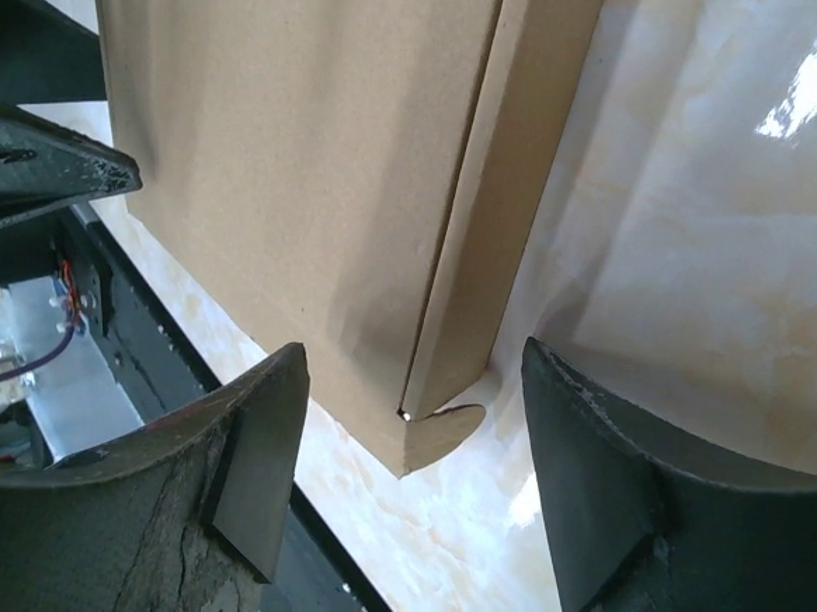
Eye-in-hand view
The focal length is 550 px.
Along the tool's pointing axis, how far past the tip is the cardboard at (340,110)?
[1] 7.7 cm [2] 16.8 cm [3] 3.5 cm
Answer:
3
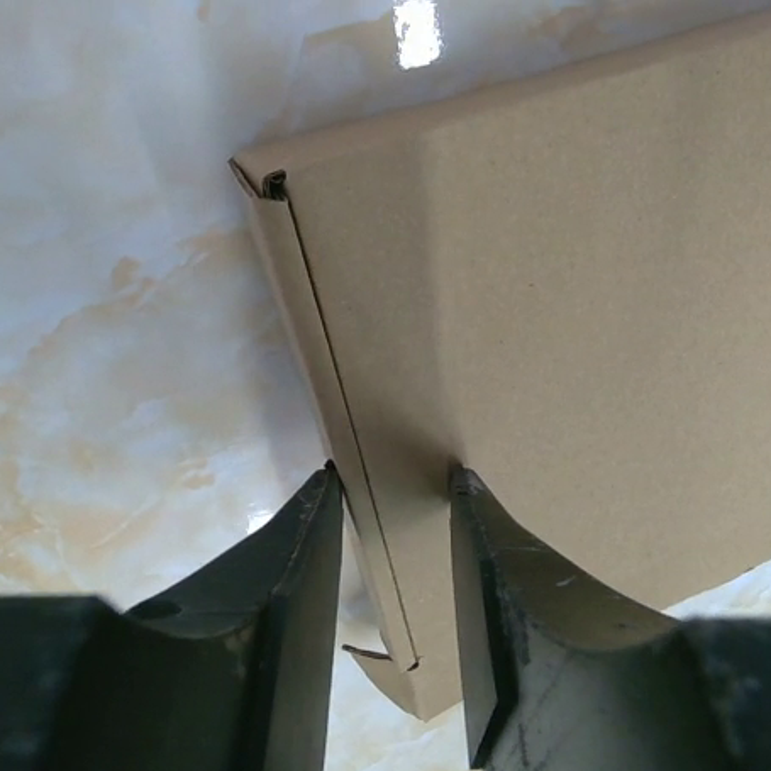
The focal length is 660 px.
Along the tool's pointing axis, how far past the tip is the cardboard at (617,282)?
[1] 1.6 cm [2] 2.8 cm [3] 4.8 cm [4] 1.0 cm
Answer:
2
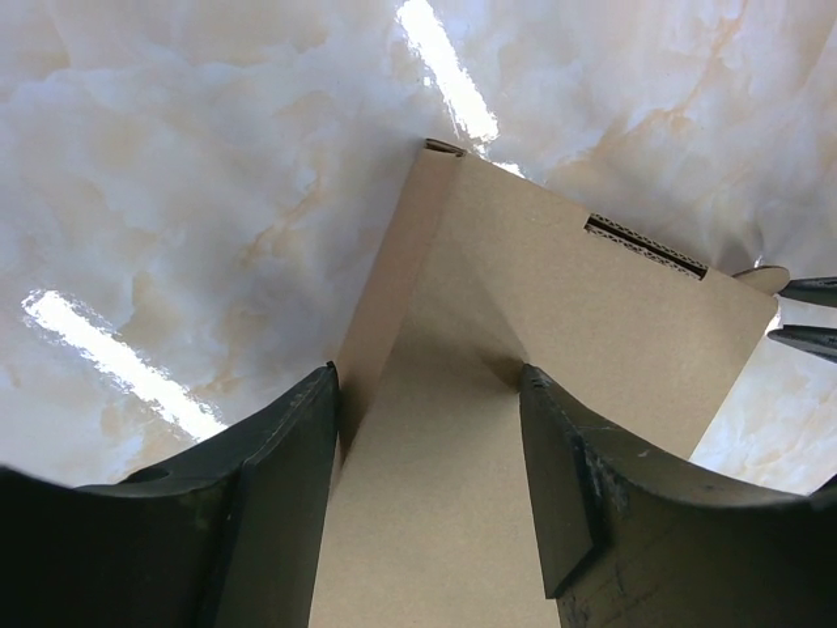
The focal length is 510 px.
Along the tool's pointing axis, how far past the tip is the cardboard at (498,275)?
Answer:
1.2 cm
